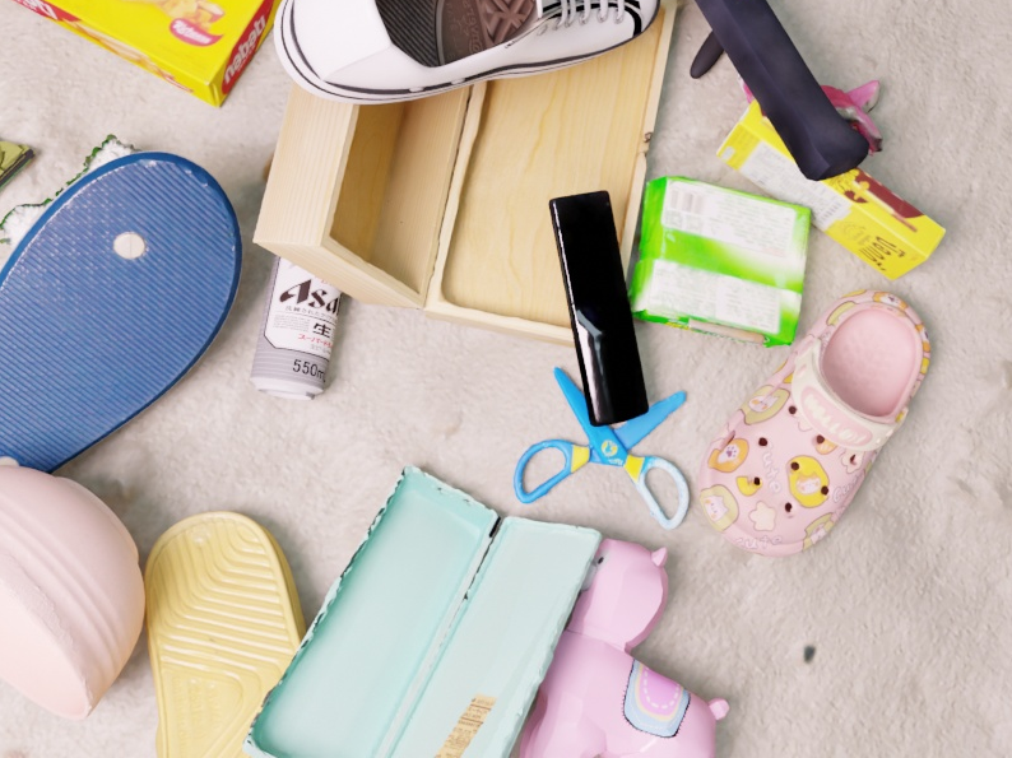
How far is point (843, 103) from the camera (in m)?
0.763
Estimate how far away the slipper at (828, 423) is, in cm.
72.4
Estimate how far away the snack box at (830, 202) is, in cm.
76.5
